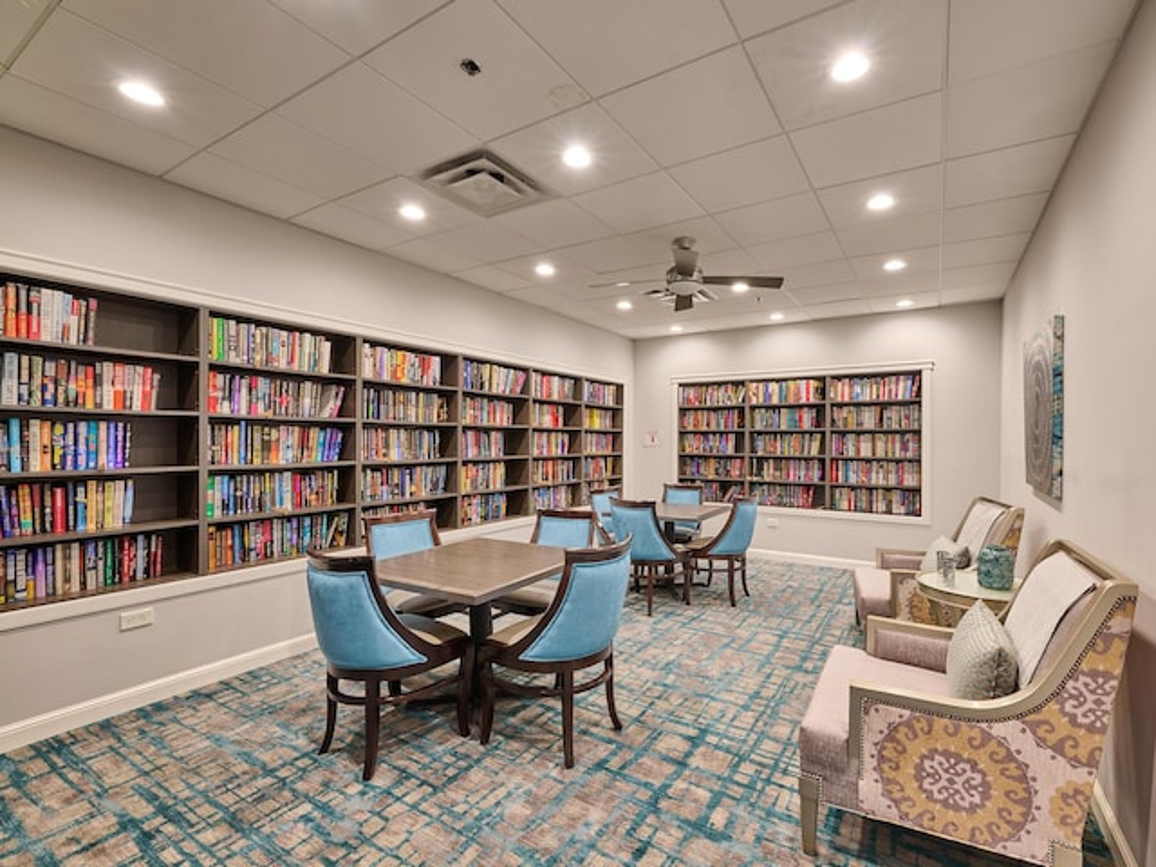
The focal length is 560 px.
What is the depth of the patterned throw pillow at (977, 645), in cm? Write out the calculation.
Endpoints: (981, 602), (981, 700)
True size ~ 31.5 cm
Apparent size = 700 - 602 = 98 px
Distance from the camera = focal length * true size / apparent size = 560 * 31.5 / 98 = 180.0 cm
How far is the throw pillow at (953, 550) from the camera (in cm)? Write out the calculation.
Endpoints: (922, 557), (971, 553)
True size ~ 30.0 cm
Apparent size = sqrt((971 - 922)**2 + (557 - 553)**2) = 49 px
Distance from the camera = focal length * true size / apparent size = 560 * 30.0 / 49 = 342.9 cm
